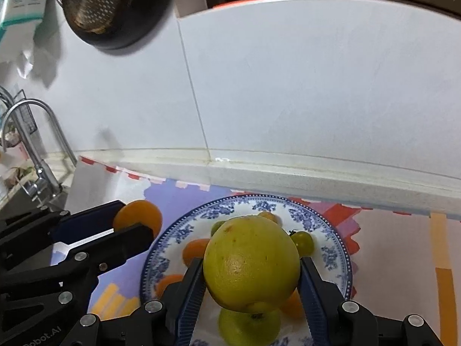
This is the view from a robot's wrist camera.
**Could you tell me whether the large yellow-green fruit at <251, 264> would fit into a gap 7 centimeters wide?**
Yes.

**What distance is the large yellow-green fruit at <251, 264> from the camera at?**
Around 9.4 centimeters.

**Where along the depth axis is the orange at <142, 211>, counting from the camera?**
Around 13.9 centimeters.

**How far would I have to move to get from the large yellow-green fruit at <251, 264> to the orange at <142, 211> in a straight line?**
Around 8.6 centimeters.

